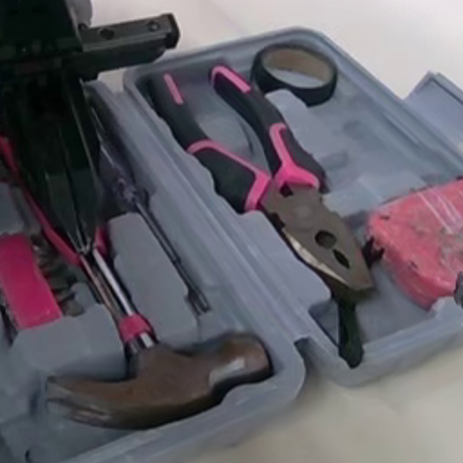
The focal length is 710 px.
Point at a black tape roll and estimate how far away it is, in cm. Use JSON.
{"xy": [290, 67], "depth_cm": 37.5}
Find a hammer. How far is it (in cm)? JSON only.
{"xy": [170, 387], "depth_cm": 24.1}
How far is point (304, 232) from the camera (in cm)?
29.1
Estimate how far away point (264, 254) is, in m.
0.282
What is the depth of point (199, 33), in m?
0.424
